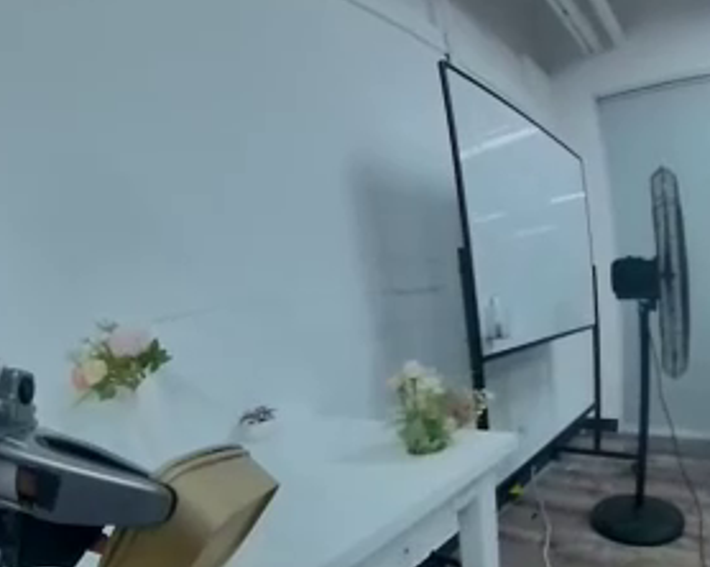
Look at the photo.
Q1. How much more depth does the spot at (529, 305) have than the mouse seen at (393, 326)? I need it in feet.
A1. I don't see any mouse in this image.

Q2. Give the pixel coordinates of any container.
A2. (192, 522)

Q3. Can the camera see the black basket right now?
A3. no

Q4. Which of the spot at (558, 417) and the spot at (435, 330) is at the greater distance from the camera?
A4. the spot at (558, 417)

